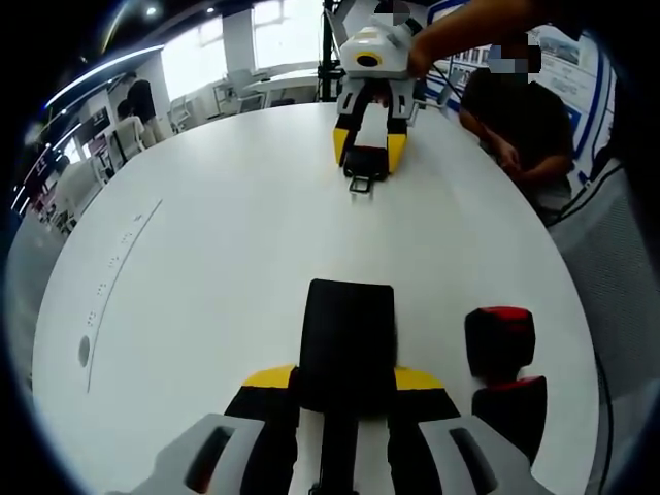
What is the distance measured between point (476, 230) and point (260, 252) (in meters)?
0.212

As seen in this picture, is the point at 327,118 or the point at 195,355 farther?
the point at 327,118

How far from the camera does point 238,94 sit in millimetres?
1421

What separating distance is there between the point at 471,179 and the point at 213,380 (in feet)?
1.187

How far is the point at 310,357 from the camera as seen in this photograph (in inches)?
3.86

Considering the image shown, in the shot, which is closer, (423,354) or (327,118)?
(423,354)

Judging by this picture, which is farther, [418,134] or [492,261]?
[418,134]

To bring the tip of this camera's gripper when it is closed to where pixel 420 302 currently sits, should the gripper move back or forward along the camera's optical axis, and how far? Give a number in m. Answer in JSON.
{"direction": "forward", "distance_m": 0.035}

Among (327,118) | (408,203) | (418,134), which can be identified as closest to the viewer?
(408,203)

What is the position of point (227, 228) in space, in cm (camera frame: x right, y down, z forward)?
(-11.4, -3.5, 19.8)

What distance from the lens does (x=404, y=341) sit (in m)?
0.134

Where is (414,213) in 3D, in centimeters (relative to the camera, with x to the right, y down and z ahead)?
(7.4, -4.9, 20.4)

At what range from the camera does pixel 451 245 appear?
0.180 meters

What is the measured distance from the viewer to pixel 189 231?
0.199 meters

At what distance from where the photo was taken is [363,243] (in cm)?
18.2

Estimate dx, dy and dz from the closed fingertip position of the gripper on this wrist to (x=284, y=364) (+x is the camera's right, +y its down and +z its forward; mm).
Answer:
(-39, 6, 11)

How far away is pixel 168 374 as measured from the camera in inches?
4.46

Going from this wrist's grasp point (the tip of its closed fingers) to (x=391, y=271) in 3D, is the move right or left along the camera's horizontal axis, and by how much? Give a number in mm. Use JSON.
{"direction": "right", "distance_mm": 36}

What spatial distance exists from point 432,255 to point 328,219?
0.326 feet

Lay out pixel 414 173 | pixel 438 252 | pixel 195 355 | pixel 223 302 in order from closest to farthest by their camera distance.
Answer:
pixel 195 355 < pixel 223 302 < pixel 438 252 < pixel 414 173

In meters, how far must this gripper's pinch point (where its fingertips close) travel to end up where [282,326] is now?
0.053

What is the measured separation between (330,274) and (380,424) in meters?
0.112

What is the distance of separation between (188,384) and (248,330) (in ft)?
0.219

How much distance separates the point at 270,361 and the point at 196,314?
0.076 metres

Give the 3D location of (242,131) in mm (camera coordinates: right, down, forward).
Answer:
(-211, -286, 376)

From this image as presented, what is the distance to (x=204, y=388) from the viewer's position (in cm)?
11.2

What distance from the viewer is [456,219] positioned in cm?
20.1
